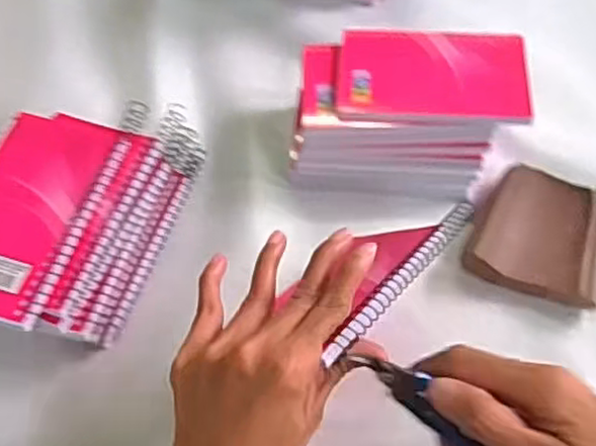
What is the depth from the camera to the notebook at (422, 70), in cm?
48.5
